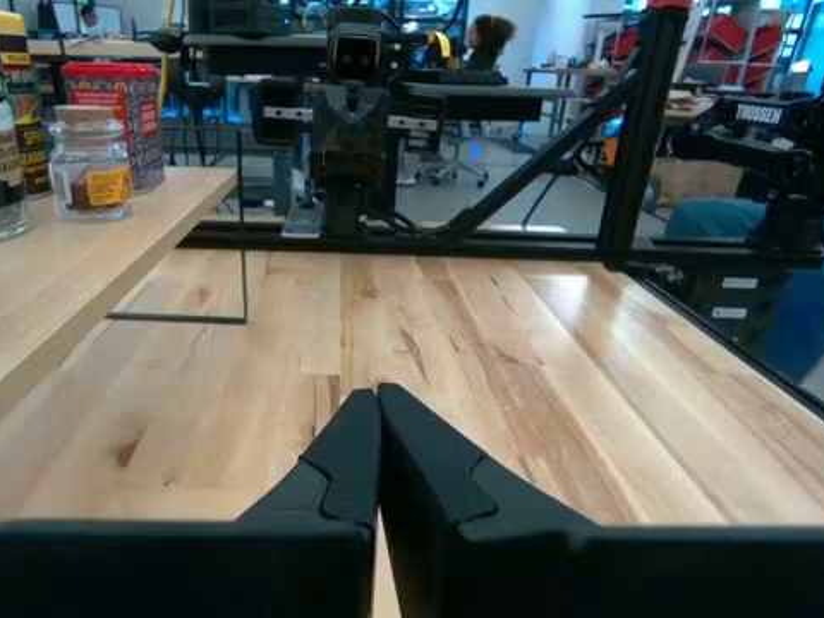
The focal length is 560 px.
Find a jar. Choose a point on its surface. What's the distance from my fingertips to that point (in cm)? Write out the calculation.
Where the fingertips would meet: at (382, 411), depth: about 11.0 cm
Jar: at (91, 169), depth: about 30.4 cm
Forward = object depth - fingertip depth = 30.4 - 11.0 = 19.4 cm
Right of the fingertips: about -14.1 cm
Down from the fingertips: about -9.9 cm
Distance = sqrt(forward^2 + right^2 + down^2) = sqrt(19.4^2 + (-14.1)^2 + (-9.9)^2) = 25.9 cm
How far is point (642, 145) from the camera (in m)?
0.700
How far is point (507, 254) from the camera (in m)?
0.813
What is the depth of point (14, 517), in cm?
32.0
